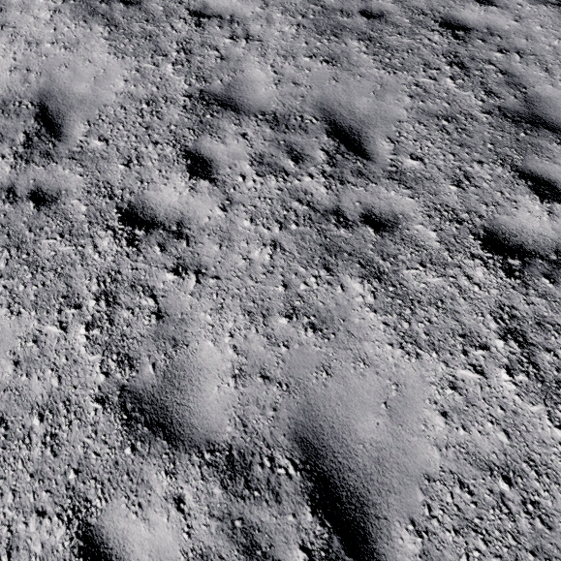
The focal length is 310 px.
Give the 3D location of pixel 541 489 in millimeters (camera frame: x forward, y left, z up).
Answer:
(2555, -2102, -1693)

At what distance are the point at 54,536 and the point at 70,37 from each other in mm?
6763

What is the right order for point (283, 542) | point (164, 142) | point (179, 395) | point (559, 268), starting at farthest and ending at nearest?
point (164, 142)
point (559, 268)
point (179, 395)
point (283, 542)

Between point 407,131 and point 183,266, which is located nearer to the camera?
point 183,266

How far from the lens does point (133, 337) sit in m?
3.11

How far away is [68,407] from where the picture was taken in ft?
9.41

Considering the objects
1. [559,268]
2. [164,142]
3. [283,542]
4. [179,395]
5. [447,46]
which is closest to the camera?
[283,542]

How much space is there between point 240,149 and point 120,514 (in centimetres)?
407

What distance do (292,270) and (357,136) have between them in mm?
2155

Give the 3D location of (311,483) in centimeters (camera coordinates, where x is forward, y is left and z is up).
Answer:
(258, -26, -169)

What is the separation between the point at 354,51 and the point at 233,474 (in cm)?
586

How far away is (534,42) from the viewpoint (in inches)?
197

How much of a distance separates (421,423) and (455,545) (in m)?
0.86

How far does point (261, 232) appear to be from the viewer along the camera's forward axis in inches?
140

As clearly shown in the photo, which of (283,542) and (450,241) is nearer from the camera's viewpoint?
(283,542)

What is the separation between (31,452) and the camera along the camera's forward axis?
8.94 feet

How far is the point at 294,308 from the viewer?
320 centimetres

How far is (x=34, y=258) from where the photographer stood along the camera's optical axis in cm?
350

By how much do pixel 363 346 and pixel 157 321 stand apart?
2.10 metres

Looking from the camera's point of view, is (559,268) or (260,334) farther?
(559,268)

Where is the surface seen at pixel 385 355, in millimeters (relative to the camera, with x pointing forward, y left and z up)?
(3008, -1002, -719)

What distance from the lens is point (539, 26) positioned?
5.17 metres

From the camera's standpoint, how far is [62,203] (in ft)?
12.4
